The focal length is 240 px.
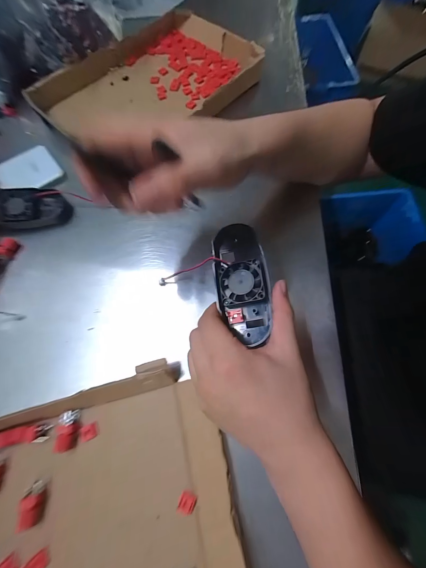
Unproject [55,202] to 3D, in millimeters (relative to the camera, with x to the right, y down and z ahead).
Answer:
(-207, -105, 346)

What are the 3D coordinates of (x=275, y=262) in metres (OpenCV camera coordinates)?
(0.095, -0.027, 0.339)

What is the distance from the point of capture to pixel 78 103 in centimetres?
42.1

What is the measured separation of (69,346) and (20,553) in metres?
0.198

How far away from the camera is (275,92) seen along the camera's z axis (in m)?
0.511

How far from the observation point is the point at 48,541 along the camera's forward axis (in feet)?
0.669

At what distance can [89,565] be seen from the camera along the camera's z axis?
0.194m

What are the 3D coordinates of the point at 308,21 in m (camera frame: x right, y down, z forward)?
(0.604, -1.580, 1.511)

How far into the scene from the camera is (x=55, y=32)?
0.411m

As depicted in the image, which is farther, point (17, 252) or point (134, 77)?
point (134, 77)

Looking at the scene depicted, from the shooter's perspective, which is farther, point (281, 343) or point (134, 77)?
point (134, 77)

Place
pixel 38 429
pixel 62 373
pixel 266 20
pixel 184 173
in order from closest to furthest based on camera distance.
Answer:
pixel 184 173 < pixel 38 429 < pixel 62 373 < pixel 266 20

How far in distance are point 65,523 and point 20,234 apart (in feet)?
1.078

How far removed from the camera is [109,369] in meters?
0.330

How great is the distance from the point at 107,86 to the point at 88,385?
0.487 meters

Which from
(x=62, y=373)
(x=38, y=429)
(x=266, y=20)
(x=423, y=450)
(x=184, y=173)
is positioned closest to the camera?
(x=184, y=173)

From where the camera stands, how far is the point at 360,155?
0.296 m

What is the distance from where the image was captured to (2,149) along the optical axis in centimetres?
41.6

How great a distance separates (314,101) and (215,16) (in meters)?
0.605

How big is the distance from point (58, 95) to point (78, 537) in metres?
0.592

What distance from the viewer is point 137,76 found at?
44.8 cm

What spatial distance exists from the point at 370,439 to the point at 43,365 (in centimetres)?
54.4

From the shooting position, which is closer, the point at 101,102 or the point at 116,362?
the point at 116,362
